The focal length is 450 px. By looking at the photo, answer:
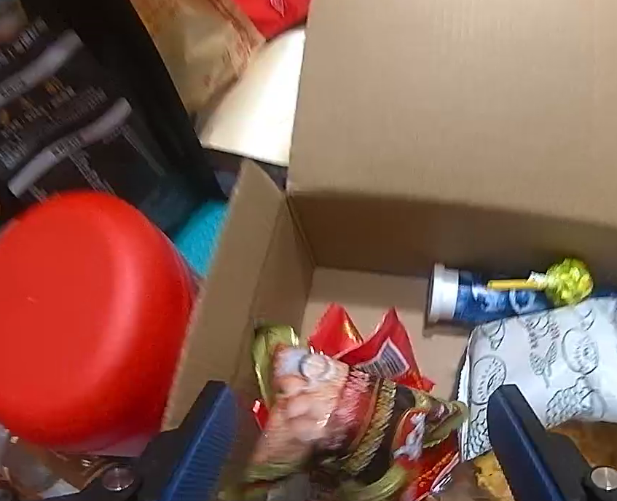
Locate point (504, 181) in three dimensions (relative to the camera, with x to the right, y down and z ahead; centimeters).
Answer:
(8.8, -3.2, 18.9)

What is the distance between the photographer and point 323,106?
207mm

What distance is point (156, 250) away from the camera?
0.498 feet

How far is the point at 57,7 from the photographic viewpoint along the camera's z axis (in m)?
0.150

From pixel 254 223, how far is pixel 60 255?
8.3cm

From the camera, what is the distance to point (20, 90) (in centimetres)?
17.5

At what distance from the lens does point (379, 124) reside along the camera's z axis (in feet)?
0.659

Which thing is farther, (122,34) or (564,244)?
(564,244)

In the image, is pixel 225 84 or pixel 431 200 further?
pixel 225 84

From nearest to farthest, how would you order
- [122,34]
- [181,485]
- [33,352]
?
[181,485], [33,352], [122,34]

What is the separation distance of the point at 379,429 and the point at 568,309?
124mm

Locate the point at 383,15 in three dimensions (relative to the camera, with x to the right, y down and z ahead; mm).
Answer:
(34, -115, 195)

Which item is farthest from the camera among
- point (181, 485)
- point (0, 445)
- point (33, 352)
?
point (0, 445)

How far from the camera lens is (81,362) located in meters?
0.129

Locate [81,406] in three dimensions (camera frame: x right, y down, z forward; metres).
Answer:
(-0.075, 0.049, 0.126)

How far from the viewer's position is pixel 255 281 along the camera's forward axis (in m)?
0.196

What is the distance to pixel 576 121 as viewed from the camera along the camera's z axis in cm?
17.7

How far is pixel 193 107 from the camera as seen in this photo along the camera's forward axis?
273mm

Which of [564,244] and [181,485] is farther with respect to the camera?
[564,244]

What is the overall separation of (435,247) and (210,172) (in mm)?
157

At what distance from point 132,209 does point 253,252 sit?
0.057 metres

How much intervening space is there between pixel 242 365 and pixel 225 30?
200mm

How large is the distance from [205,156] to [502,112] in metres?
0.185
